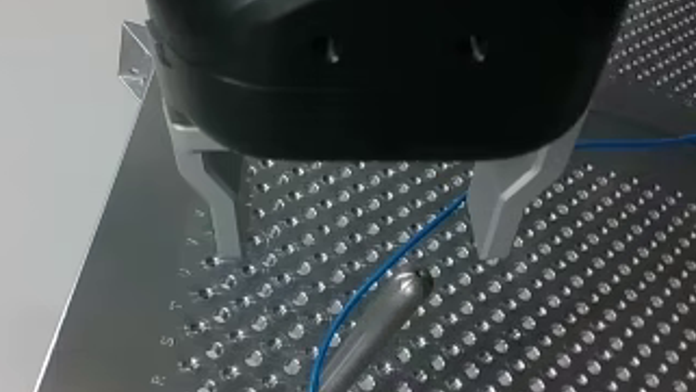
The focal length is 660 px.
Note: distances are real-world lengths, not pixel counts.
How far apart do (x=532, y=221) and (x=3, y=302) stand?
0.326m

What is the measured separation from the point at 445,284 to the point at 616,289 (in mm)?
126

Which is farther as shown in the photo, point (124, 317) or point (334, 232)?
point (334, 232)

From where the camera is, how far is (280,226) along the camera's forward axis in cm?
38.1

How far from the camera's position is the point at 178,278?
1.112 ft

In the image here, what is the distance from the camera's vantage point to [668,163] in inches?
21.61

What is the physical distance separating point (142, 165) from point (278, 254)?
94 mm

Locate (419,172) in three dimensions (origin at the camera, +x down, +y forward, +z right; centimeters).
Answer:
(-1.6, 44.8, 4.8)

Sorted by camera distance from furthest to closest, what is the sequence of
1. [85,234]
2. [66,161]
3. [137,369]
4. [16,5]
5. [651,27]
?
[651,27] → [16,5] → [66,161] → [85,234] → [137,369]

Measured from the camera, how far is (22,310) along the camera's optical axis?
0.304 meters

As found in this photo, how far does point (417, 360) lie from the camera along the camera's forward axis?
357mm

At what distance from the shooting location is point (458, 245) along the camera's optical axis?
16.51 inches

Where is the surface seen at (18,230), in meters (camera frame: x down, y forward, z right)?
(0.018, 0.331, -0.169)

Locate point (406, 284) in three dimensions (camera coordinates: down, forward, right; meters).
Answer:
(0.026, 0.190, 0.017)

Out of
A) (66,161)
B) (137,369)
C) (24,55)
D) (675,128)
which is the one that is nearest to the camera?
(137,369)

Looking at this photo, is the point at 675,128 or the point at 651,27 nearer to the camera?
the point at 675,128

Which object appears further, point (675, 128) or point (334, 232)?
point (675, 128)

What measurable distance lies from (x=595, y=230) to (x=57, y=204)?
0.350 meters

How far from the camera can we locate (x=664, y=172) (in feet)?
1.772

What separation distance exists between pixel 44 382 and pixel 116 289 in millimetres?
56

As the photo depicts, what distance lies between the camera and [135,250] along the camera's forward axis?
0.340 metres

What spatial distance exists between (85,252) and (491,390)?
9.03 inches

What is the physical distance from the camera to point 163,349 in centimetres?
31.3
